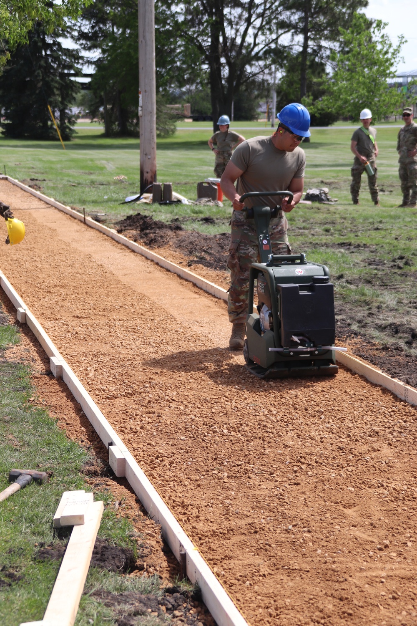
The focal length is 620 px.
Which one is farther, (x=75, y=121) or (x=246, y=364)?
(x=75, y=121)

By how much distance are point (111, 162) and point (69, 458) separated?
26.0 metres

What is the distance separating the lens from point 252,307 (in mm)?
5691

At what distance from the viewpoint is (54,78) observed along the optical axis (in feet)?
144

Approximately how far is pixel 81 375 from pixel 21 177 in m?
17.3

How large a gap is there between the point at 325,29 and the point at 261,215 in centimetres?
4688

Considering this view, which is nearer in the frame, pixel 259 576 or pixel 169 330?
pixel 259 576

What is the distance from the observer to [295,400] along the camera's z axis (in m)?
5.05

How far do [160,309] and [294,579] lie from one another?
200 inches

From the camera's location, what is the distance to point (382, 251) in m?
10.5

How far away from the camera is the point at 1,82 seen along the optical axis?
4384 cm

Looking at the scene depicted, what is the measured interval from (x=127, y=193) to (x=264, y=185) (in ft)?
43.1

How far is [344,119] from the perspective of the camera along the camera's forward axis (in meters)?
79.3

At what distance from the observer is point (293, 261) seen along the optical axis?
5.66 m

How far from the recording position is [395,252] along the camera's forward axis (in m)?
10.3

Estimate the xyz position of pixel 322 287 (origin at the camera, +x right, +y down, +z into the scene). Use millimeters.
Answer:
(949, -213, 5145)

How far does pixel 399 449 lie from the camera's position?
427 centimetres

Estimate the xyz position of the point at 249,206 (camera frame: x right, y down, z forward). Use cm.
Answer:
(37, -98, 572)

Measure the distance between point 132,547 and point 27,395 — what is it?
7.51ft

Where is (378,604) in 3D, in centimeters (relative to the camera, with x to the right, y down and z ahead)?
(77, 132, 281)

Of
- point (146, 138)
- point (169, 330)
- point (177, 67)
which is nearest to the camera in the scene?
point (169, 330)

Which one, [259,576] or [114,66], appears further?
[114,66]

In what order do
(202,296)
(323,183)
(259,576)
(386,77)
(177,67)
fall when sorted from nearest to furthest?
(259,576)
(202,296)
(323,183)
(386,77)
(177,67)
